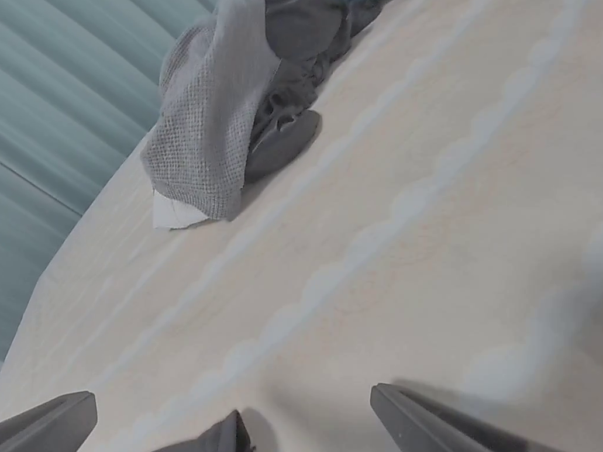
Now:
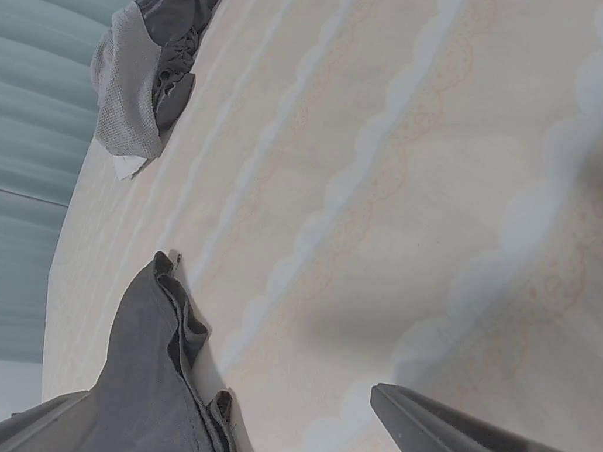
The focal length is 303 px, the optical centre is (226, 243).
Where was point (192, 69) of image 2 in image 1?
[314, 107]
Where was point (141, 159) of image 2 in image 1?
[200, 214]
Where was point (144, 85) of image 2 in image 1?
[244, 103]
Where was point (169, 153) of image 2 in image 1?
[252, 224]
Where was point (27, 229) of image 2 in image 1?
[32, 223]
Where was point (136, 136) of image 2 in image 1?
[208, 179]
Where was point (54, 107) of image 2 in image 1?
[100, 109]
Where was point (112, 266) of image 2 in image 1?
[108, 347]
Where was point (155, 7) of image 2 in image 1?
[287, 4]
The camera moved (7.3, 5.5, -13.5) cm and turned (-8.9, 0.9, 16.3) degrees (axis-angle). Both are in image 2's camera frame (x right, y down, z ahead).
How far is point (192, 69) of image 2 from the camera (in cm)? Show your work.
Same point in image 1: (314, 107)
Lens distortion: too large to triangulate
Depth ≈ 35.3 cm
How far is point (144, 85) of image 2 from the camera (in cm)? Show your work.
Same point in image 1: (244, 103)
Lens distortion: too large to triangulate
Depth ≈ 32.7 cm
